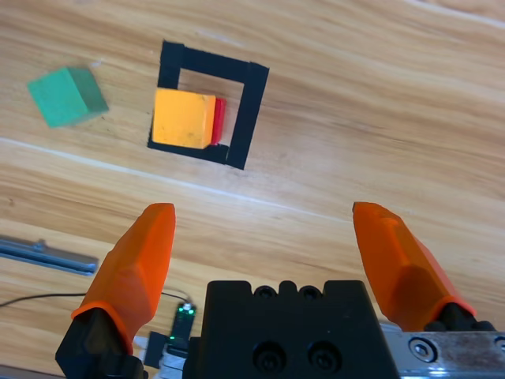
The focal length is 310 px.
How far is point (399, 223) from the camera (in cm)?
11.7
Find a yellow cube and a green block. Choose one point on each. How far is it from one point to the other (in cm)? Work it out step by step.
Yellow cube: at (183, 121), depth: about 23.1 cm
Green block: at (67, 96), depth: about 26.3 cm
Gap across the image: about 11.2 cm
Depth gap = 26.3 - 23.1 = 3.2 cm
Straight-line distance = sqrt(gap across the image^2 + depth gap^2) = sqrt(11.2^2 + 3.2^2) = 11.6 cm
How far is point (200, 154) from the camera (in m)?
0.32
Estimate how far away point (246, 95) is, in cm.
30.1
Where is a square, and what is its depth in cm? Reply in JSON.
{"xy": [177, 57], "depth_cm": 29.1}
